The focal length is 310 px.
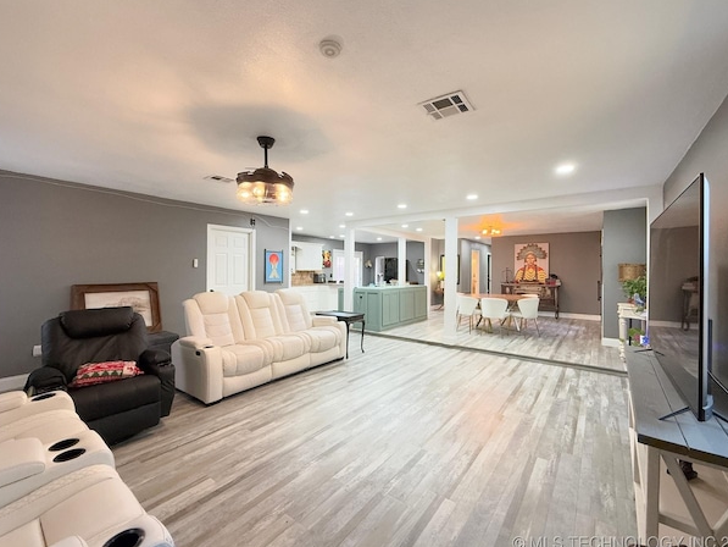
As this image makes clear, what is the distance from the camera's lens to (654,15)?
49.9 inches

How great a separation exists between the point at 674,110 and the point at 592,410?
8.50ft

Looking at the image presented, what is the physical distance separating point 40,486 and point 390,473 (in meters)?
1.71

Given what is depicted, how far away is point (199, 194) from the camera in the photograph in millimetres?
4784

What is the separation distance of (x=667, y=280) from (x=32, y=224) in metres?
6.33

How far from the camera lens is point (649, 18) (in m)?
1.29

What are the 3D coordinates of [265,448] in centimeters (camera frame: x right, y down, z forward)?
(-74, 130, 233)

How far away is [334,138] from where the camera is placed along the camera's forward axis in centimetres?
261

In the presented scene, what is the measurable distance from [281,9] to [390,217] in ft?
16.5

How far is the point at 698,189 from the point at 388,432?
96.3 inches

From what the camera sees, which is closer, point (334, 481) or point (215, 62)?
point (215, 62)

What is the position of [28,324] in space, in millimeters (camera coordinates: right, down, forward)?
(-4119, 615, 3883)

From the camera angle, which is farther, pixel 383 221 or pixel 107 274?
pixel 383 221

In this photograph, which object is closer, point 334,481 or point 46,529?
point 46,529

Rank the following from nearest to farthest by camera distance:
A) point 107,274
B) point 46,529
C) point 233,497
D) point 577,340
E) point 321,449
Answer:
point 46,529 → point 233,497 → point 321,449 → point 107,274 → point 577,340

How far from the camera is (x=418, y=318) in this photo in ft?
26.0

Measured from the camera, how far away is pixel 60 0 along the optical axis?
1.29 meters

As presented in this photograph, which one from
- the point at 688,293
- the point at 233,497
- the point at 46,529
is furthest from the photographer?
the point at 233,497

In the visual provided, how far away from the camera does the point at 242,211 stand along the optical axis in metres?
6.06

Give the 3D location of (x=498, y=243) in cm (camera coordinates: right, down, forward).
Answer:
(419, -95, 939)

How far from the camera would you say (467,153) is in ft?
9.41

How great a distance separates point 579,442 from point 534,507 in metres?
0.96

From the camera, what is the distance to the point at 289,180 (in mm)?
2583
